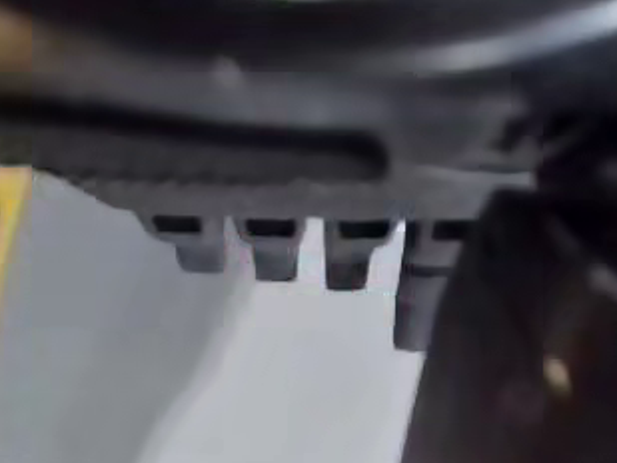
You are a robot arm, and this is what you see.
Prompt: How far away from the viewer does pixel (x=118, y=170) sit (cm)?
Response: 7

Prompt: What's the depth of pixel (x=0, y=140) in this frame (cm)?
Response: 7

Prompt: Could you estimate how far pixel (x=458, y=256) is from the camera (cm)?
Response: 6

Prompt: Give me the depth of pixel (x=84, y=168). (in cm)
Response: 7

Prompt: Looking at this photo, what's the depth of pixel (x=28, y=136) (cm)?
Response: 7

